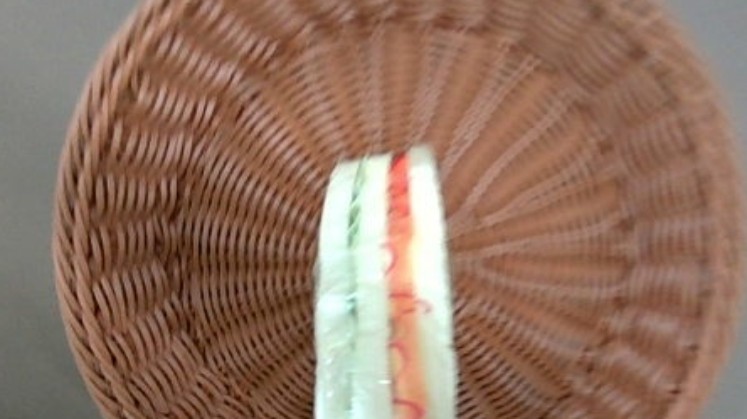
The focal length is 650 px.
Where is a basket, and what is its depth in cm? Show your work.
Location: (185, 125)
Edges: (54, 236), (744, 236)
Apparent span = 744 − 54 = 690 px
Physical span ≈ 28.9 cm
Depth = focal length × physical span ÷ apparent span = 650 × 28.9 ÷ 690 = 27.2 cm
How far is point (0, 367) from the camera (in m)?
0.347
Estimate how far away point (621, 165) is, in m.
0.298
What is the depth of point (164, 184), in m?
0.304
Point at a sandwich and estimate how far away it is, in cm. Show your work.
Location: (386, 335)
Edges: (316, 342), (453, 327)
Apparent span = √((453 − 316)² + (342 − 327)²) = 138 px
Physical span ≈ 5.0 cm
Depth = focal length × physical span ÷ apparent span = 650 × 5.0 ÷ 138 = 23.6 cm
